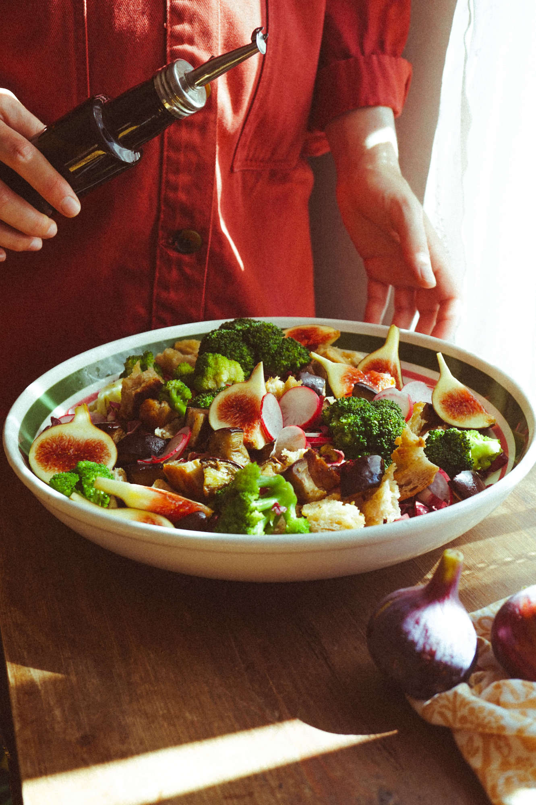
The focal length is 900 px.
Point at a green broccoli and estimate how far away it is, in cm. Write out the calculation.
Location: (257, 346)
Edges: (207, 334), (310, 360)
Size in pixels = sqrt((310 - 207)^2 + (360 - 334)^2) = 106 px
Real size ≈ 7.1 cm
Distance from the camera = focal length * real size / size in pixels = 900 * 7.1 / 106 = 60.3 cm
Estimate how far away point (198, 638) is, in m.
0.442
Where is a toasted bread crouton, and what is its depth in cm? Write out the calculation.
Location: (412, 464)
Edges: (408, 427), (414, 494)
Size in pixels = sqrt((414 - 408)^2 + (494 - 427)^2) = 67 px
Real size ≈ 3.6 cm
Distance from the camera = focal length * real size / size in pixels = 900 * 3.6 / 67 = 48.4 cm
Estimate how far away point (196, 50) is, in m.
0.630
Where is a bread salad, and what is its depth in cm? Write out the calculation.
Location: (270, 434)
Edges: (32, 444), (499, 434)
Size in pixels = sqrt((499 - 32)^2 + (444 - 434)^2) = 467 px
Real size ≈ 26.8 cm
Distance from the camera = focal length * real size / size in pixels = 900 * 26.8 / 467 = 51.6 cm
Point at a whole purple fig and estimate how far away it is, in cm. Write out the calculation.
Location: (425, 633)
Edges: (409, 694), (448, 548)
Size in pixels = sqrt((448 - 409)^2 + (694 - 548)^2) = 151 px
Real size ≈ 6.5 cm
Distance from the camera = focal length * real size / size in pixels = 900 * 6.5 / 151 = 38.7 cm
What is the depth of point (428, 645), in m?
0.387
